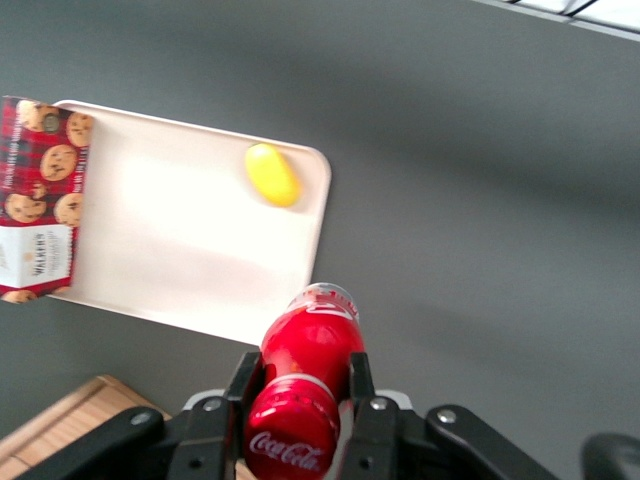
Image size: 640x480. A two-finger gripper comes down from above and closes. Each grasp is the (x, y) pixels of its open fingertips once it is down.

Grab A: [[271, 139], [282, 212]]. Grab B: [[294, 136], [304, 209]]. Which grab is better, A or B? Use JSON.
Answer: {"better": "A", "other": "slips"}

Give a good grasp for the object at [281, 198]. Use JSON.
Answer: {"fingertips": [[253, 191], [297, 160]]}

